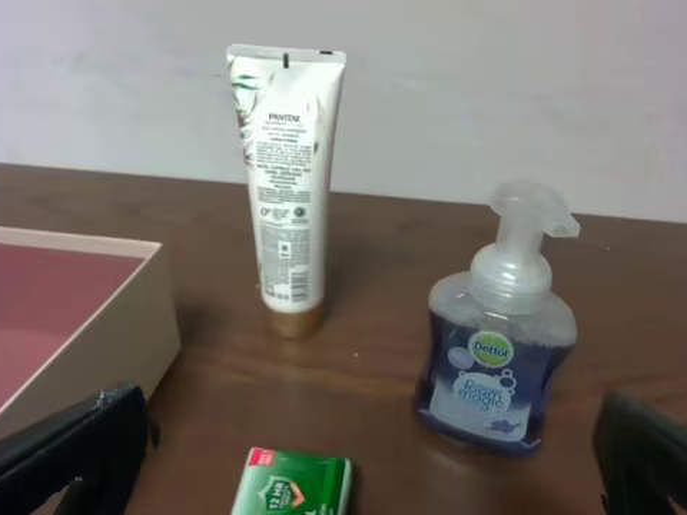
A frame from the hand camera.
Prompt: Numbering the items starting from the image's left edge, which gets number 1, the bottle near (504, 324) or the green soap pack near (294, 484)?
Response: the green soap pack

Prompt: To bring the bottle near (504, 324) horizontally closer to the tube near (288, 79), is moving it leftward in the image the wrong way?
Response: no

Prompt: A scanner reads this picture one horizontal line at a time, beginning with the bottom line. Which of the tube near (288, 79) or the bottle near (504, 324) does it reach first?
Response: the bottle

